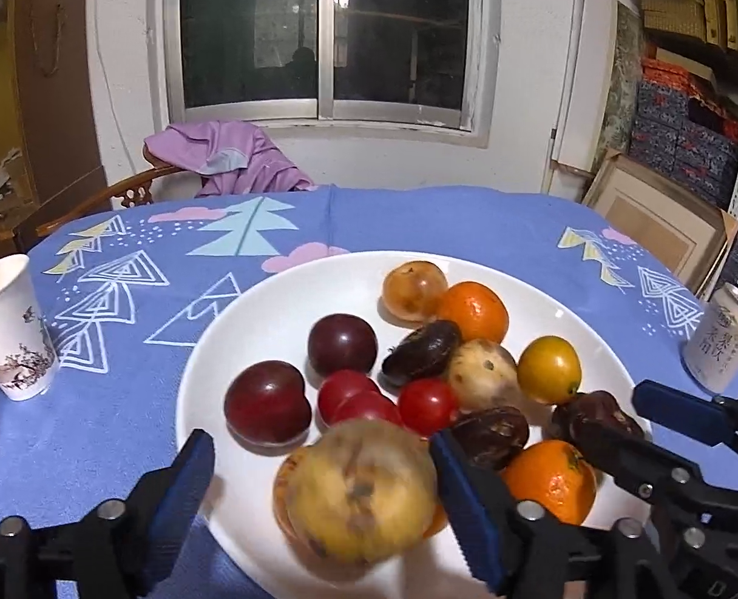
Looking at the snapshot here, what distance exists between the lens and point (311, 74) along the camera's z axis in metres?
1.152

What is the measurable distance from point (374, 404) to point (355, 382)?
0.95 inches

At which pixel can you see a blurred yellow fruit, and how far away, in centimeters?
[362, 488], 8.9 centimeters

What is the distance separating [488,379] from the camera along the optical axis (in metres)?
0.179

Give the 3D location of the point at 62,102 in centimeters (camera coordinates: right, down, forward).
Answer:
(-85.9, -63.0, 70.6)

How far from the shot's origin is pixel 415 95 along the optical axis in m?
1.247

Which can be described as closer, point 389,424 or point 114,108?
point 389,424

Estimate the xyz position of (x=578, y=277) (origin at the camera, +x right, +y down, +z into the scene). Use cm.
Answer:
(22.8, -2.9, 36.1)

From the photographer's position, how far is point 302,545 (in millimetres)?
122

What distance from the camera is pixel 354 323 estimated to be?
0.196 meters

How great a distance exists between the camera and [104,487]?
0.442 ft

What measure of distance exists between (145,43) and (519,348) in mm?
1333

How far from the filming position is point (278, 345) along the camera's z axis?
8.60 inches

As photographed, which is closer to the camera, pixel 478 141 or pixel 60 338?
pixel 60 338

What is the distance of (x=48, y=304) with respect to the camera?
25.0cm

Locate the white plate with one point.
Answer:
(228, 379)

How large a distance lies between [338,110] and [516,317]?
1.204 metres

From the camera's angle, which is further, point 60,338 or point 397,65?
point 397,65

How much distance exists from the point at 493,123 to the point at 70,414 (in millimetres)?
1429
